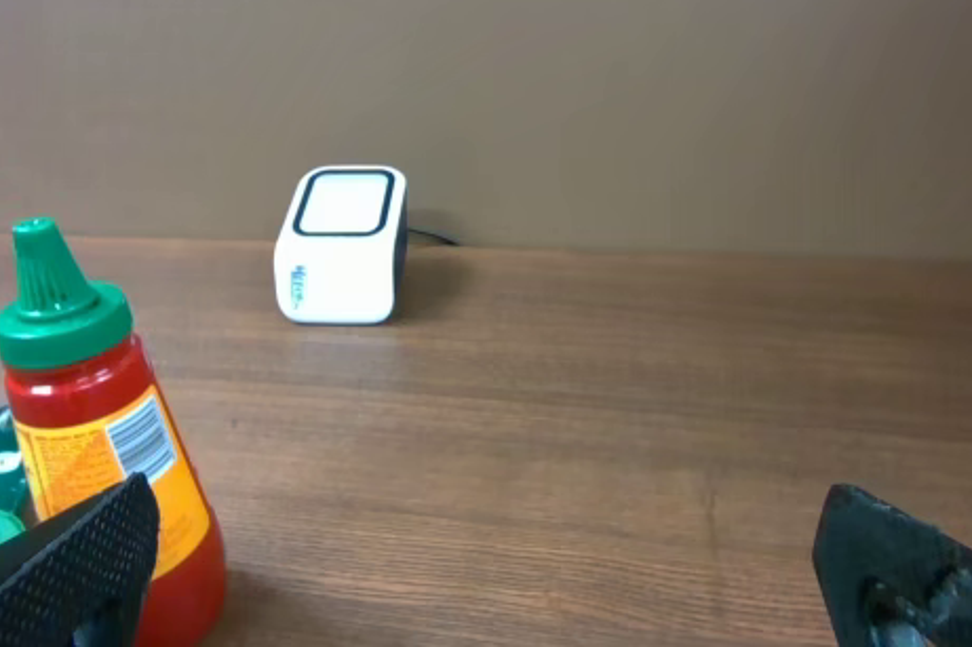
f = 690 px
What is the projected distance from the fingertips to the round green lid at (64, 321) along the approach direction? About 12.0 centimeters.
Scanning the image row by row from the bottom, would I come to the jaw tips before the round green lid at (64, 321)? Yes.
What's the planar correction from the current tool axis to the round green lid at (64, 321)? Left: 13.8 centimeters, down: 3.7 centimeters.
